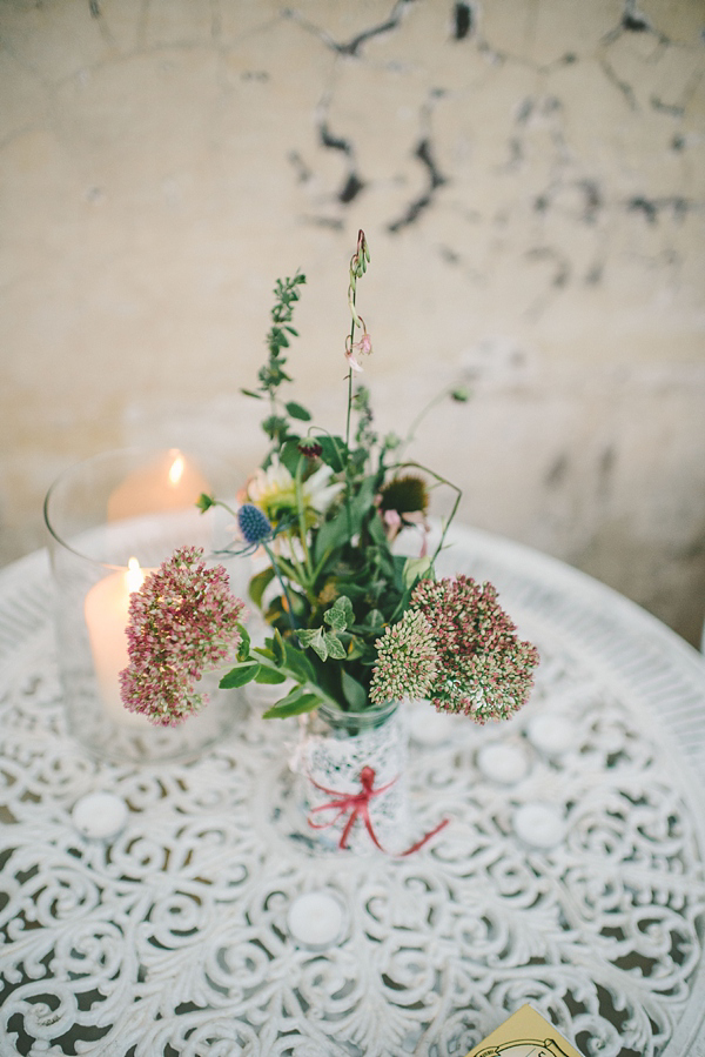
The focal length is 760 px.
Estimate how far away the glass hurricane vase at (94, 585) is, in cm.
81.3
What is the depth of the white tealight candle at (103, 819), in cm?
72.6
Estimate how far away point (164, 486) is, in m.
0.901
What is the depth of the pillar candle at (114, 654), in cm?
71.1
